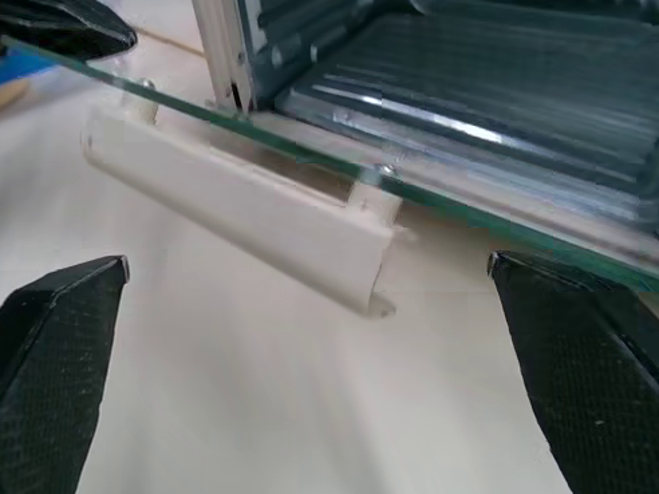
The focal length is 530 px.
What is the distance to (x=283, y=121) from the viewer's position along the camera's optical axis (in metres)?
0.302

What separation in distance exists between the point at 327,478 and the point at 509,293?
123 millimetres

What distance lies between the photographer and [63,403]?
0.070 metres

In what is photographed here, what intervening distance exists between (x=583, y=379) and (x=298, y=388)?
153 mm

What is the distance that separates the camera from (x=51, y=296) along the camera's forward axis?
71 mm

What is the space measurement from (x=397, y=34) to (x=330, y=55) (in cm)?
5.4

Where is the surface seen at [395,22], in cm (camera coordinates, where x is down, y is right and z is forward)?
(-16.2, 4.7, 37.8)

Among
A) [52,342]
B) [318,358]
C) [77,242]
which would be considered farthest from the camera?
[77,242]

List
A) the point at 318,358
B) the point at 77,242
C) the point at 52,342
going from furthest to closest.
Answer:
the point at 77,242 → the point at 318,358 → the point at 52,342

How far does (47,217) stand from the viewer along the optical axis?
12.01 inches

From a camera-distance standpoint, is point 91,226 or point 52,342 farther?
point 91,226

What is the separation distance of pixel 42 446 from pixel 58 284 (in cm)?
2.3

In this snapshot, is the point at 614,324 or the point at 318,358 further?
the point at 318,358

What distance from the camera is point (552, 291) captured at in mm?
84

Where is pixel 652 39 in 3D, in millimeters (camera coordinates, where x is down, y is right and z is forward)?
(-124, 193, 323)

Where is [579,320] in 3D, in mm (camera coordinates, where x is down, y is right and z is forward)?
(10, 35, 77)

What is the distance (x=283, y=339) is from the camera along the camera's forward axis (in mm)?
230

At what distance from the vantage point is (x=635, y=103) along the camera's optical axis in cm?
28.1

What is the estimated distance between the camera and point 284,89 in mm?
325

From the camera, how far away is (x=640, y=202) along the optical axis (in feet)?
0.764

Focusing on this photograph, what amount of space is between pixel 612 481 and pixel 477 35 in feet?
1.120

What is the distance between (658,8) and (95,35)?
32.9 cm
